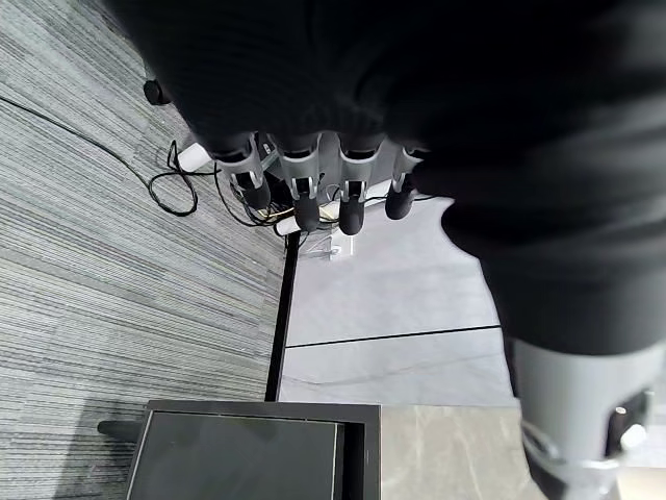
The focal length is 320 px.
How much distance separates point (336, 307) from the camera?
92.7 cm

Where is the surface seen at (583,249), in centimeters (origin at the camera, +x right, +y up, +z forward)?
(4.6, 0.4, 6.2)

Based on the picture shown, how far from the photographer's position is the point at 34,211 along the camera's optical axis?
1.991 ft

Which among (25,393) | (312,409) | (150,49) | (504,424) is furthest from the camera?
(25,393)

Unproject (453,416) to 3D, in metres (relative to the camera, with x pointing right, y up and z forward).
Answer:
(0.092, -0.119, 0.265)

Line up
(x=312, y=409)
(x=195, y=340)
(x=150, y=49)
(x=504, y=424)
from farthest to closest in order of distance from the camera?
(x=195, y=340) → (x=312, y=409) → (x=504, y=424) → (x=150, y=49)

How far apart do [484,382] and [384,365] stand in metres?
0.225

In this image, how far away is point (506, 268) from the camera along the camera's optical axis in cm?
7.4

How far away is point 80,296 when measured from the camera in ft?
2.135

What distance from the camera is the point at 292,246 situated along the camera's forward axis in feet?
3.635

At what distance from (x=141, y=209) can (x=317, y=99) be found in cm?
83.7

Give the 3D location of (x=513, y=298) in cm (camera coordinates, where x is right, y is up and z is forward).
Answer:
(4.2, -0.7, 7.9)

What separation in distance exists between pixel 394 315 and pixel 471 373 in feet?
0.727

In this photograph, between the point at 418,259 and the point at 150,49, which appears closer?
the point at 150,49

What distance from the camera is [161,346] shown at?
771 millimetres

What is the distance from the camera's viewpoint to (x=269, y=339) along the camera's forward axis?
1.050 metres

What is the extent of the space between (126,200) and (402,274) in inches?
26.72

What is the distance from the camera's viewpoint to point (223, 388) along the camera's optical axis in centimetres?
89.6

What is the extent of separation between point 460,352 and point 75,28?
107.1 centimetres

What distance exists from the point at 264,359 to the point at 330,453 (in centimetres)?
76.2

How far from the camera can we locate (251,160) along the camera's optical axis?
0.423 ft

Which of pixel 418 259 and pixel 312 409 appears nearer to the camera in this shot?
pixel 312 409

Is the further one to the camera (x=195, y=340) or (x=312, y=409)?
(x=195, y=340)
